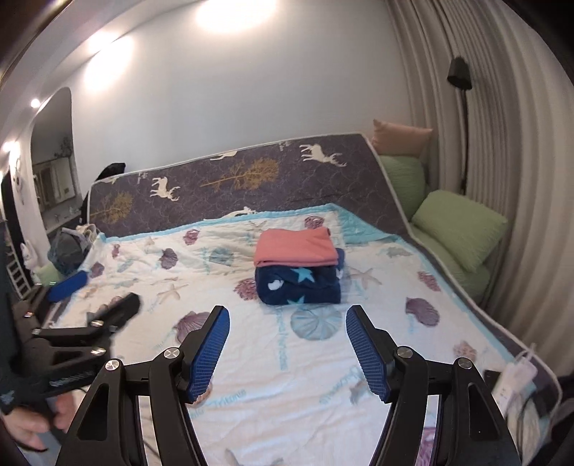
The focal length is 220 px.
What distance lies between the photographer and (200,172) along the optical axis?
45.36 inches

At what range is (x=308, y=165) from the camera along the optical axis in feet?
3.662

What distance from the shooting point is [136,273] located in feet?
2.529

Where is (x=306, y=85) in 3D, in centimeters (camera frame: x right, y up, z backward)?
(11.4, 104.2, -110.0)

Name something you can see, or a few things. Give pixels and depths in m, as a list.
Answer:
- folded pink garment [296, 247]: 0.495 m
- folded navy star garment [300, 285]: 0.449 m

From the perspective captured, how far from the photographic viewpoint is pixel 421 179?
3.688 feet

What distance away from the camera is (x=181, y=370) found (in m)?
0.069

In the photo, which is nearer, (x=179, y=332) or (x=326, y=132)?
(x=179, y=332)

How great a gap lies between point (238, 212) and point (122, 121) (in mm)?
1197

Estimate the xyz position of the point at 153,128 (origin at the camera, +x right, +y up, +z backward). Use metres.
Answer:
(-0.898, 0.812, -1.103)

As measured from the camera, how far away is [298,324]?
38.0cm

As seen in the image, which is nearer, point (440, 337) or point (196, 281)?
point (440, 337)

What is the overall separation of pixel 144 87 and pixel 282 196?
4.299 feet

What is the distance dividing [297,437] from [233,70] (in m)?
1.634

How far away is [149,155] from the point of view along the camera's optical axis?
116.2 centimetres

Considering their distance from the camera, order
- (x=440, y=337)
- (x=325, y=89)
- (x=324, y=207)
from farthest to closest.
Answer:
(x=325, y=89) > (x=324, y=207) > (x=440, y=337)

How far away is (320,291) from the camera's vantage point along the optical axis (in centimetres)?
44.1

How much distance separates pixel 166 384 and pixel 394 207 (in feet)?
3.640
